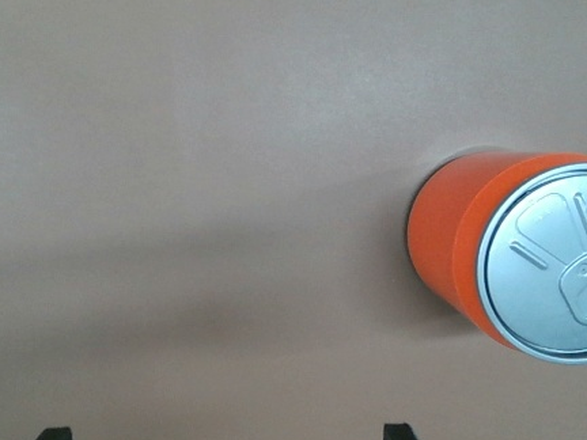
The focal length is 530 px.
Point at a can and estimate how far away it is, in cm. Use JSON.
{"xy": [555, 249], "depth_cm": 41.9}
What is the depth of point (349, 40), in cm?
59.1
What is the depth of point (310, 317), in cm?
64.9
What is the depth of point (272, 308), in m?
0.65
